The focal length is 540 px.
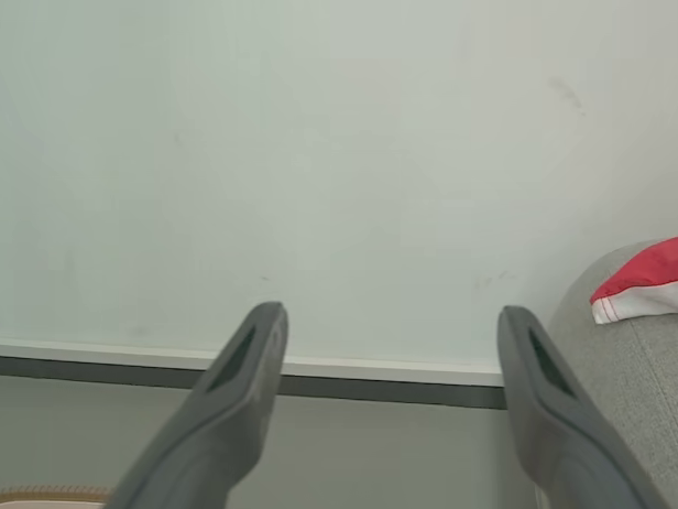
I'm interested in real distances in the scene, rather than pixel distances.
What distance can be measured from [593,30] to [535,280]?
27.8 centimetres

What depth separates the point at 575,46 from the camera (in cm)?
50.4

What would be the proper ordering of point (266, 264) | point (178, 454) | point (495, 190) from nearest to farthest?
point (178, 454) → point (495, 190) → point (266, 264)

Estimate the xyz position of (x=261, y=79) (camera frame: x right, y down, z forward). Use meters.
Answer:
(-0.081, -0.183, 0.587)

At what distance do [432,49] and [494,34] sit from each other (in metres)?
0.062

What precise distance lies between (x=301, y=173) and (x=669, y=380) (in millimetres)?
440

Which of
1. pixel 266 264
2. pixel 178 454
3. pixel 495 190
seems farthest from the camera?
pixel 266 264

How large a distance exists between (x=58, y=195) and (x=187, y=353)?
262mm

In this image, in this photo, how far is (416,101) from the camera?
1.843 feet

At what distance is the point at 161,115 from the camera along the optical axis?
63.0cm

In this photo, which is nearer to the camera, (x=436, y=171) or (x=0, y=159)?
(x=436, y=171)

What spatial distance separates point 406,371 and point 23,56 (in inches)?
22.89

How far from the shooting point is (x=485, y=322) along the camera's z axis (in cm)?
66.8

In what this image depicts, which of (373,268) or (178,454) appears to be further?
(373,268)

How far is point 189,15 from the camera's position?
1.878 feet

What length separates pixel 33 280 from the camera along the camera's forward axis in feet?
2.557

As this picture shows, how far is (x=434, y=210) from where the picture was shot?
613mm

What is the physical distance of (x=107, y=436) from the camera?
29.27 inches

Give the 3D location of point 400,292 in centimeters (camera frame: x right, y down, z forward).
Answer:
(7.6, 4.8, 67.3)

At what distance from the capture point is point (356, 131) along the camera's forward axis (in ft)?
1.935

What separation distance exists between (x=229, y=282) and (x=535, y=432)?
0.660 m

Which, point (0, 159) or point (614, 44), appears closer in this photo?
point (614, 44)

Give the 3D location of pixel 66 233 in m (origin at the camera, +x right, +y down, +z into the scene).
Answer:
(-0.351, -0.027, 0.732)
